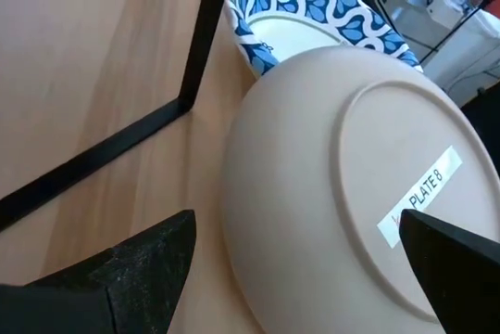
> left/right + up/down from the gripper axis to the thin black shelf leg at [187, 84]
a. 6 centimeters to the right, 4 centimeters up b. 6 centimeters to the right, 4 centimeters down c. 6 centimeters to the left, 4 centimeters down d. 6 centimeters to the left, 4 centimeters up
d
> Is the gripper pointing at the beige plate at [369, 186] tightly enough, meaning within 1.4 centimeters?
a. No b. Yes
a
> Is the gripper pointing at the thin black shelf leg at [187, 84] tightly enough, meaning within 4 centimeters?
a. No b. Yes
a
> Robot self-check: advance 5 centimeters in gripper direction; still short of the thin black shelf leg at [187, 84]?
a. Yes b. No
a
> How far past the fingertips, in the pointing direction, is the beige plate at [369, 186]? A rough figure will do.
2 centimeters
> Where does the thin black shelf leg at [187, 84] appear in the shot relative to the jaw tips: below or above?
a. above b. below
a
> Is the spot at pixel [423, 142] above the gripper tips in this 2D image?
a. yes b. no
a
